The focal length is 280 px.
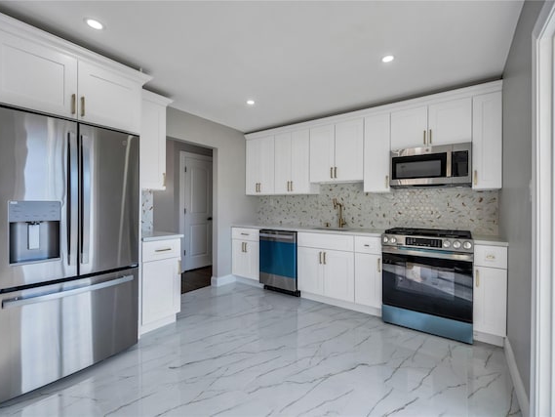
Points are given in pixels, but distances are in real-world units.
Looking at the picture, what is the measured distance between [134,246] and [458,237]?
2881mm

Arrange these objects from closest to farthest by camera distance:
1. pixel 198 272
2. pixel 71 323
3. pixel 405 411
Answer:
pixel 405 411 < pixel 71 323 < pixel 198 272

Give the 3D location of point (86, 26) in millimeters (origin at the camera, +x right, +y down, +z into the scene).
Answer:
(-1364, -1295, 2035)

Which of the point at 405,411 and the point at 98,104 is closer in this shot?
the point at 405,411

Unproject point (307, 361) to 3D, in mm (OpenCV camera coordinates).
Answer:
(239, 1206, 2208)

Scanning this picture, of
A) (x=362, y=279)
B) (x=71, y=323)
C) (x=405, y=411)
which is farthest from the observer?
(x=362, y=279)

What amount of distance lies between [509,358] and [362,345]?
1.08m

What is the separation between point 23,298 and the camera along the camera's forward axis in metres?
1.79

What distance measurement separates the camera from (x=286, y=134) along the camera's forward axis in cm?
418

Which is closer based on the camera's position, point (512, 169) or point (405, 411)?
point (405, 411)

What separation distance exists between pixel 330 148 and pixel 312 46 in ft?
5.40

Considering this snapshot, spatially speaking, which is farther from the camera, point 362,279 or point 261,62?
point 362,279

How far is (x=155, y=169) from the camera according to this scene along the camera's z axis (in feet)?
9.81

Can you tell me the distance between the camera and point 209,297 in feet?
12.4

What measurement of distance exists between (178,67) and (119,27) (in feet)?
2.02

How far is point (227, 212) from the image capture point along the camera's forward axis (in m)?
4.43

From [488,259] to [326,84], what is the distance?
224 cm

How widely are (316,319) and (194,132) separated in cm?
288

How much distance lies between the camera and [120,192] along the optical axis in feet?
7.53

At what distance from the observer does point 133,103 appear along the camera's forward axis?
8.20 ft

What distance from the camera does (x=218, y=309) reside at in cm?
333

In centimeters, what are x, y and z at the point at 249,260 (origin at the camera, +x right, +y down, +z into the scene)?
(-42, 78, 422)

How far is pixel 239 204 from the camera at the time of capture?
465 centimetres
